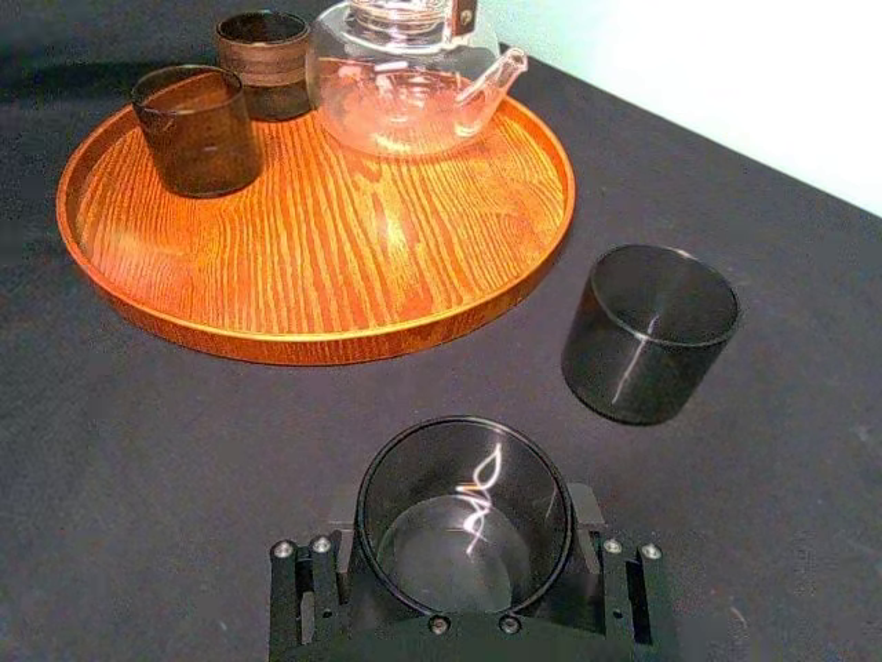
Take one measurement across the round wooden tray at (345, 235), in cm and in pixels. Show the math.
Actual span ~ 28.7 cm
Opposite edges: (63, 238), (568, 229)
Apparent span = sqrt((568 - 63)**2 + (238 - 229)**2) = 505 px
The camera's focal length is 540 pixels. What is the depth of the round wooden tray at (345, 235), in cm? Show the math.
Depth = focal length * actual span / apparent span = 540 * 28.7 / 505 = 30.7 cm
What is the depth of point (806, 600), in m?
0.208
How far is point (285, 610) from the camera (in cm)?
14.0
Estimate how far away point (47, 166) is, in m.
0.372
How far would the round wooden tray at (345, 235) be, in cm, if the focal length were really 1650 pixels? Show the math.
Depth = focal length * actual span / apparent span = 1650 * 28.7 / 505 = 93.8 cm
